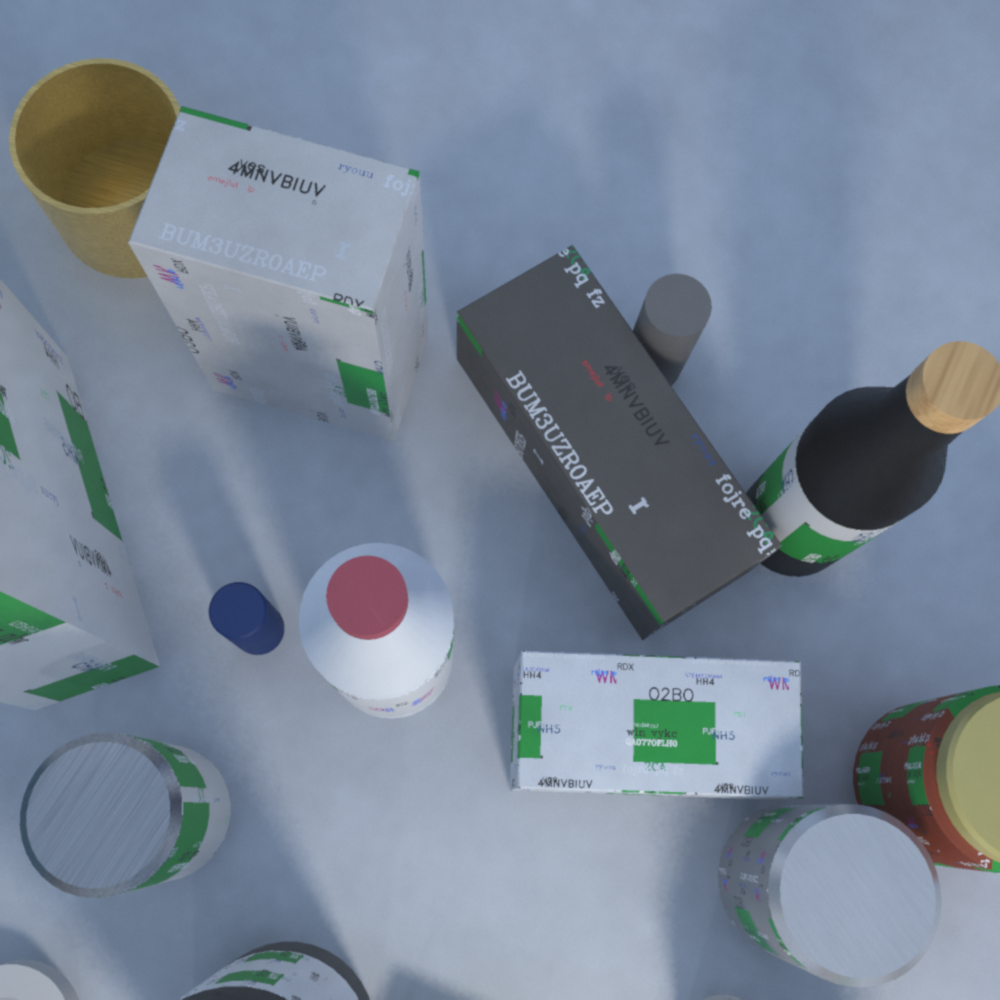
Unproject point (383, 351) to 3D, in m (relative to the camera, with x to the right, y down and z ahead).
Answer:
(-0.052, -0.066, 0.549)

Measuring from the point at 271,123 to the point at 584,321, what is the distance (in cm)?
23.8

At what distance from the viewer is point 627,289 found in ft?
2.293

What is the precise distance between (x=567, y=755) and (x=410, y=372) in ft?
0.732

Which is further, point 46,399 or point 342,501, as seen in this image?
point 342,501

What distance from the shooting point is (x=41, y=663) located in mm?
536

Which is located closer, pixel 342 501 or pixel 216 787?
pixel 216 787

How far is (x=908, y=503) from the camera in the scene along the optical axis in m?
0.521

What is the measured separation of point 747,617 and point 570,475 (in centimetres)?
13.5

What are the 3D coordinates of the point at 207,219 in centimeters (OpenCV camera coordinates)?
(-11.9, -11.4, 50.1)

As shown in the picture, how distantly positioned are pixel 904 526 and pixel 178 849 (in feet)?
1.342

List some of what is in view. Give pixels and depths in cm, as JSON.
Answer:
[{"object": "box", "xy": [610, 442], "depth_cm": 60.4}]

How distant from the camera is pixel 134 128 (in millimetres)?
695

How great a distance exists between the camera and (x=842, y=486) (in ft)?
1.712

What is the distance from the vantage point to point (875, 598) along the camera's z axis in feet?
2.169

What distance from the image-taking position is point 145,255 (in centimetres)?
50.6

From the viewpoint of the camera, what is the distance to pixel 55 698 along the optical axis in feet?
2.034

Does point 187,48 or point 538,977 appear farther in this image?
point 187,48
